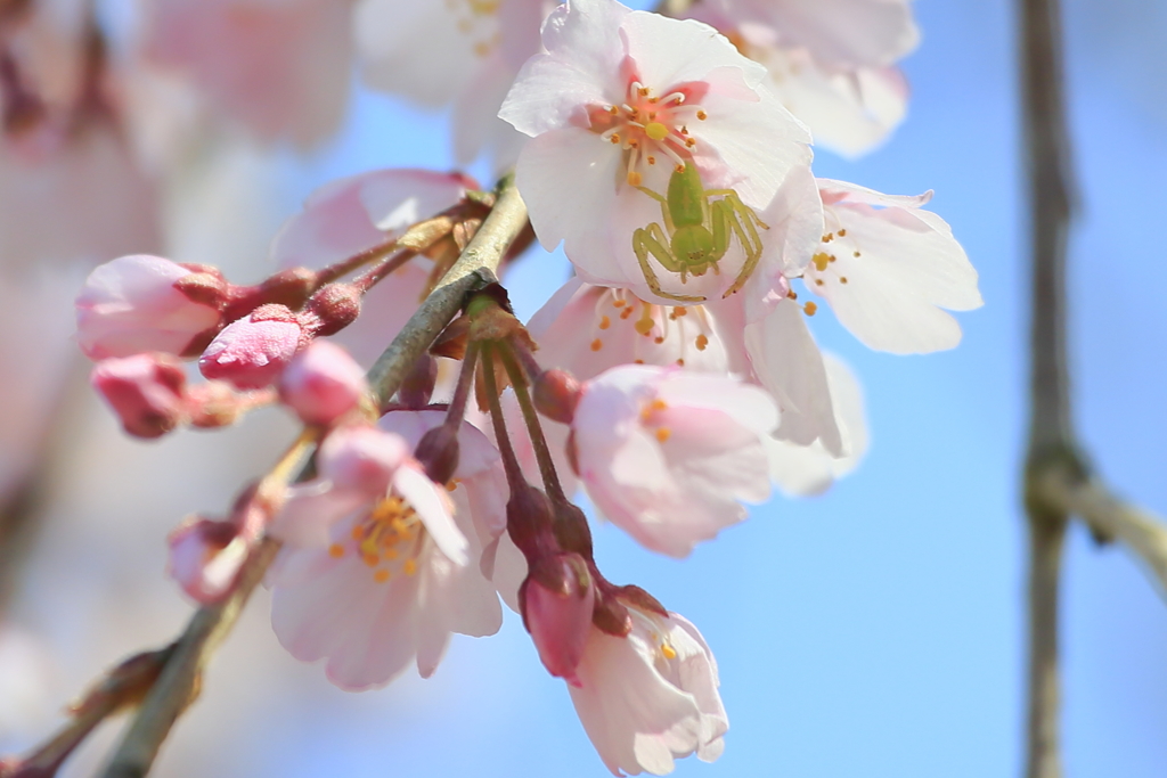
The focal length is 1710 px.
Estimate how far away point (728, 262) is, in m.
0.138
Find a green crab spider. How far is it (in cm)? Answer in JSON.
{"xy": [696, 234], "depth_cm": 13.7}
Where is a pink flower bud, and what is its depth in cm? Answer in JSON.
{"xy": [139, 309], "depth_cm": 12.5}
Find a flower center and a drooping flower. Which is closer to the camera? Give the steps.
Flower center: pixel (651, 328), depth: about 15.5 cm
Drooping flower: pixel (391, 561), depth: about 13.3 cm
Compare the depths: 13.3 < 15.5
Closer: drooping flower
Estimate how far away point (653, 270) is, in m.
0.139
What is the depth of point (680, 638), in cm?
12.6
